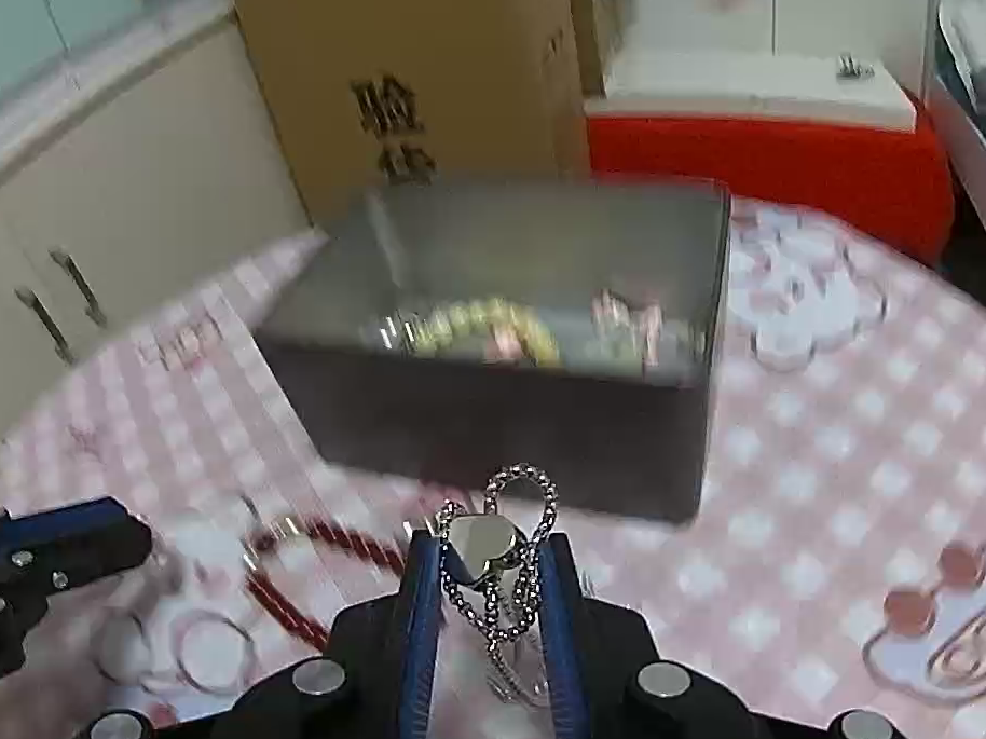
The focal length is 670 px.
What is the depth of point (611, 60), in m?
1.327
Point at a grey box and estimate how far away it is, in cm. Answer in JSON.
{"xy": [621, 441], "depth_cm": 18.2}
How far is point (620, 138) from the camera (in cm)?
121.3
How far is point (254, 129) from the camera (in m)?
0.982
